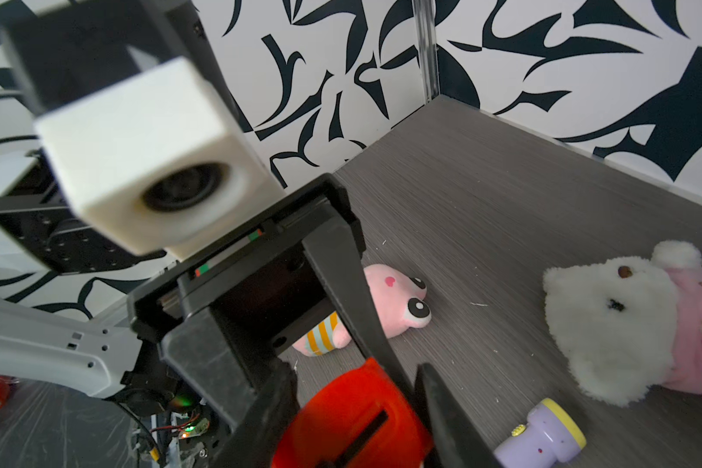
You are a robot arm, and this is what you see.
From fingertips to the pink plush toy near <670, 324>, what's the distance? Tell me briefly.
331 mm.
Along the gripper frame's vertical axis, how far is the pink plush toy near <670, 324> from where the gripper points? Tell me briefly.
Shift 117 mm down.
